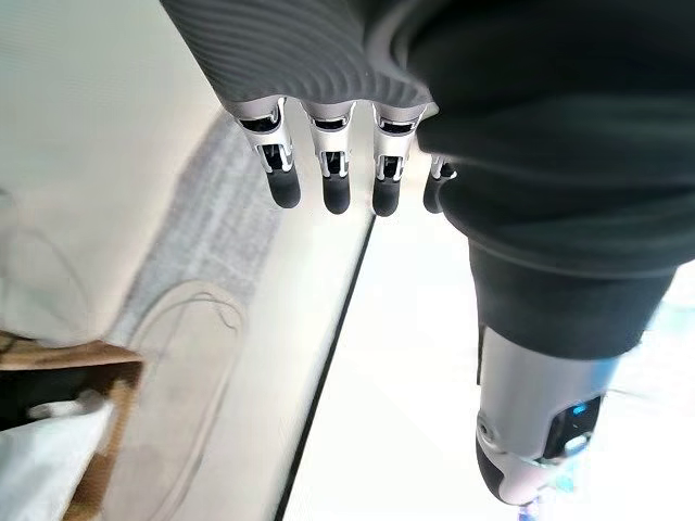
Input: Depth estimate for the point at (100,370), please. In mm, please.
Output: 530 mm.
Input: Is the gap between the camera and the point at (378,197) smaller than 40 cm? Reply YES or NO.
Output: YES.
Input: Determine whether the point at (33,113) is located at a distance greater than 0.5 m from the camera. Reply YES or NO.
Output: NO.
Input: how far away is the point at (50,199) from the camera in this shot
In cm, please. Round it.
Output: 28 cm.
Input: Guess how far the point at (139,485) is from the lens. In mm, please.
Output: 879 mm.
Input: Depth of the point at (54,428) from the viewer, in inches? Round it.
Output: 15 in.
